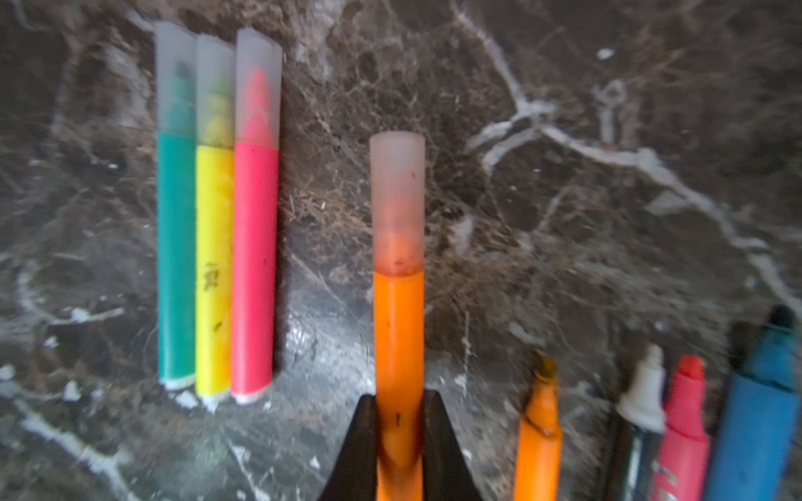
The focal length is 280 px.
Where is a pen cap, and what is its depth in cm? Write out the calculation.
Position in the image: (173, 39)
Endpoints: (175, 24), (175, 133)
Apparent size = 133 − 24 = 109 px
Physical size ≈ 3.9 cm
Distance = focal length × physical size / apparent size = 280 × 3.9 / 109 = 10.0 cm
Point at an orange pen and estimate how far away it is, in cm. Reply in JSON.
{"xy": [539, 439], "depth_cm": 10.6}
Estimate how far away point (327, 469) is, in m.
0.131
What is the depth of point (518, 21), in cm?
10.1
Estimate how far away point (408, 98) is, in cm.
10.8
